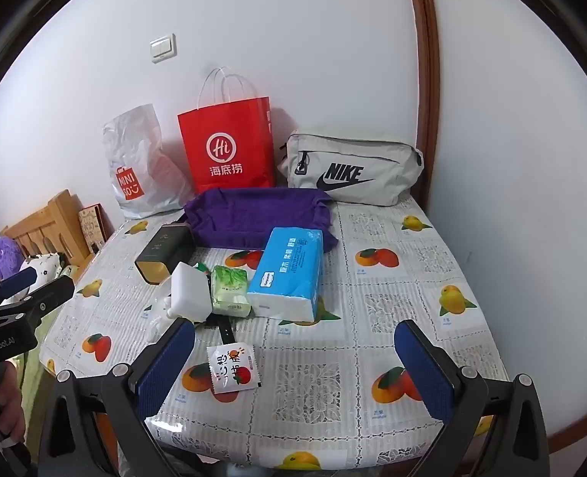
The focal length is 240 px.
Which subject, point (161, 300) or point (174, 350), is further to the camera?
point (161, 300)

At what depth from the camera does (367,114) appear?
0.64 m

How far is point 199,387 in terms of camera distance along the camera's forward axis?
0.24 metres

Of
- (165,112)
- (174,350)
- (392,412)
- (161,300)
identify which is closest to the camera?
(174,350)

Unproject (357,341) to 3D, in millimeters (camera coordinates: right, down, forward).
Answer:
(87, 137, 288)

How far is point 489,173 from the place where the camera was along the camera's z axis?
0.40 meters

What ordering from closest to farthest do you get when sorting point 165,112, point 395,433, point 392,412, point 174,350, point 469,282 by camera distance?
1. point 174,350
2. point 395,433
3. point 392,412
4. point 469,282
5. point 165,112

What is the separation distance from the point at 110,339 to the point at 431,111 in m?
0.98

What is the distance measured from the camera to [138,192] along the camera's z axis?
1.807ft

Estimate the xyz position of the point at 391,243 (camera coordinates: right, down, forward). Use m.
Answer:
(0.200, 0.008, 0.456)

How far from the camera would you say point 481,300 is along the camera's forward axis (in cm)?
44.2

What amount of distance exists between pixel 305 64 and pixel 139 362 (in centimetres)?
74.2

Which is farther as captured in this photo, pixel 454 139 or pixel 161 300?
pixel 454 139

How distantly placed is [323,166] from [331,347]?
0.43 meters

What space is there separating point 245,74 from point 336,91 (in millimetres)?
273

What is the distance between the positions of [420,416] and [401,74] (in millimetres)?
830

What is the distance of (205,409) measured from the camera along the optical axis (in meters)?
0.22

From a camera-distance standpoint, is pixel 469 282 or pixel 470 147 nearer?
pixel 470 147

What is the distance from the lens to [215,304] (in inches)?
11.67

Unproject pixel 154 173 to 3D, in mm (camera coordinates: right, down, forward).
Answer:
(-372, -180, 537)

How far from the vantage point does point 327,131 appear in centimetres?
57.2

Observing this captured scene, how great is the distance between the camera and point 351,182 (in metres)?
0.56

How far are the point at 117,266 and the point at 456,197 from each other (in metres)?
0.92
